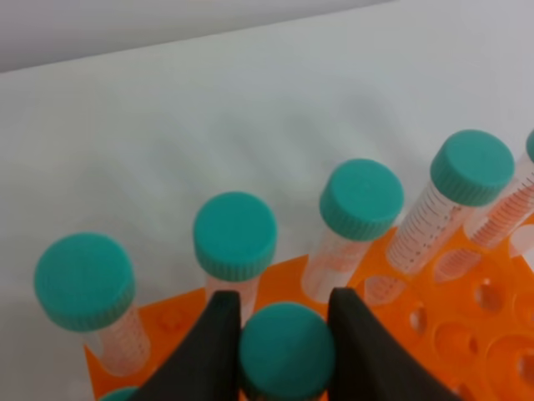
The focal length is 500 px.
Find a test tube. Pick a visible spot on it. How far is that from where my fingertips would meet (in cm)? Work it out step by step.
Where the fingertips would meet: at (285, 327), depth ≈ 12.4 cm
Test tube: at (285, 355), depth ≈ 10.0 cm
Forward = object depth - fingertip depth = 10.0 - 12.4 = -2.4 cm
Right of the fingertips ≈ -0.1 cm
Down from the fingertips ≈ 0.0 cm
Distance = √(forward² + right² + down²) = √((-2.4)² + (-0.1)² + 0.0²) = 2.4 cm
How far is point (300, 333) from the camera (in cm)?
10.3
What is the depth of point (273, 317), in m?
0.10
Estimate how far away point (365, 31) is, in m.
0.36
